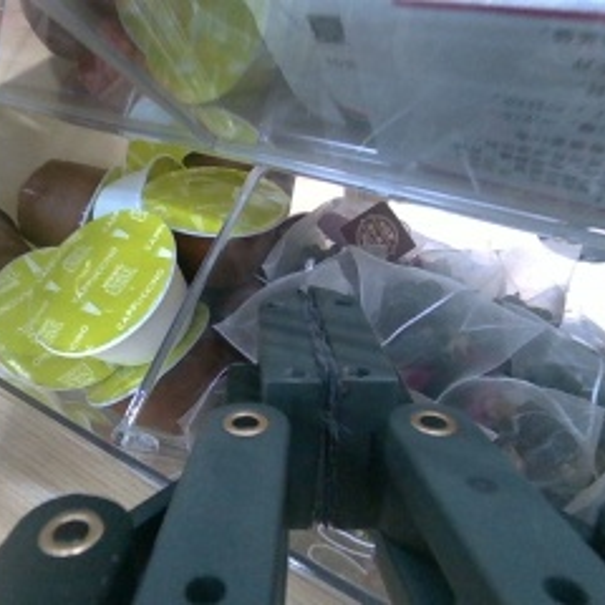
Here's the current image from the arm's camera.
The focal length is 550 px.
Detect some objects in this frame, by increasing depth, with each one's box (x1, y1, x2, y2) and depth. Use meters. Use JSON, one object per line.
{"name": "brown coffee capsule", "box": [113, 328, 245, 434], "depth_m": 0.176}
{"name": "brown coffee capsule", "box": [18, 159, 106, 247], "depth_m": 0.222}

